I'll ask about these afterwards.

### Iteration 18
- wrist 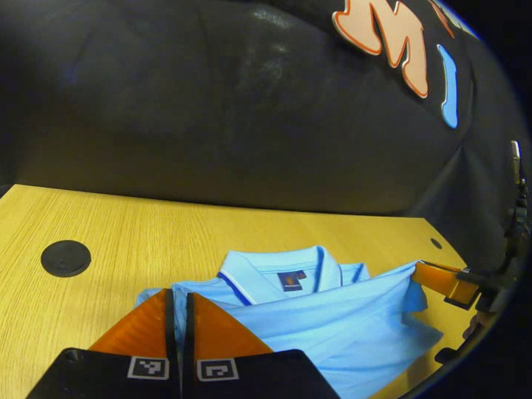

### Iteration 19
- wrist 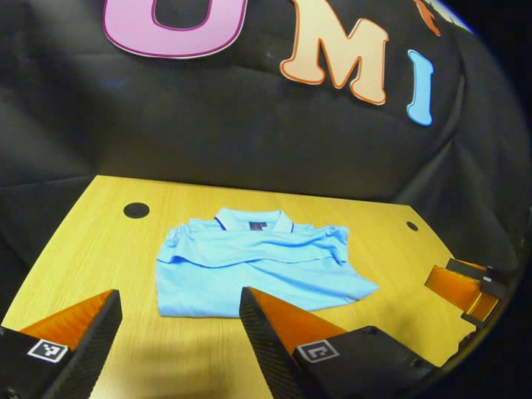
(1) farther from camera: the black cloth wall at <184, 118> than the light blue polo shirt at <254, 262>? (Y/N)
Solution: Y
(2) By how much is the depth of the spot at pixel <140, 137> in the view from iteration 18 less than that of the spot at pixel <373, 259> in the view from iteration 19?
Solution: 11.0 inches
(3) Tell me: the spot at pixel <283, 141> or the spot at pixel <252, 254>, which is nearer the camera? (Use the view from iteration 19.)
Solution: the spot at pixel <252, 254>
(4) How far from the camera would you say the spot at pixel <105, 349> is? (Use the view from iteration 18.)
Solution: 2.5 inches
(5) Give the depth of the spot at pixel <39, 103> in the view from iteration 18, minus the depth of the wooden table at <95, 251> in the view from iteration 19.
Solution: -5.6 inches
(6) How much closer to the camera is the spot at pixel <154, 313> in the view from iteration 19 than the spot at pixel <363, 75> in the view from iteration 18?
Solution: 1.7 inches
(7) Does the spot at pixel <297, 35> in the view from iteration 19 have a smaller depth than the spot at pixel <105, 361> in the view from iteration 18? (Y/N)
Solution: N
